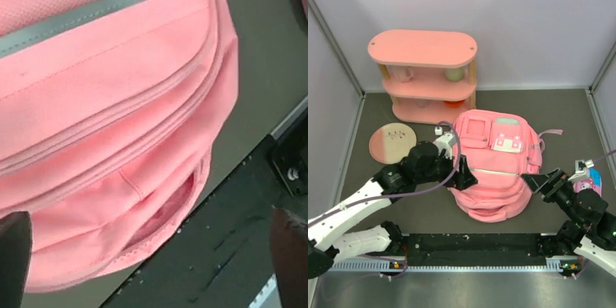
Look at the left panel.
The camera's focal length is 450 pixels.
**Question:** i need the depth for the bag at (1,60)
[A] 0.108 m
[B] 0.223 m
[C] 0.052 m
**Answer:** B

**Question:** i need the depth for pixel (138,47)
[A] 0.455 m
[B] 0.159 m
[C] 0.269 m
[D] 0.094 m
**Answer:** C

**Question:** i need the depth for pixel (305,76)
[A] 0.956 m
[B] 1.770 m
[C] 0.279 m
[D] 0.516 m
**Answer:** D

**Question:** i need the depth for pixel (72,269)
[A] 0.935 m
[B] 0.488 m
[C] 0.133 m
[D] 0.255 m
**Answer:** D

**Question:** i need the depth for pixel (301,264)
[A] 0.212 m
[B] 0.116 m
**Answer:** B

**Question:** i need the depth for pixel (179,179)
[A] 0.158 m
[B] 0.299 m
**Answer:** B

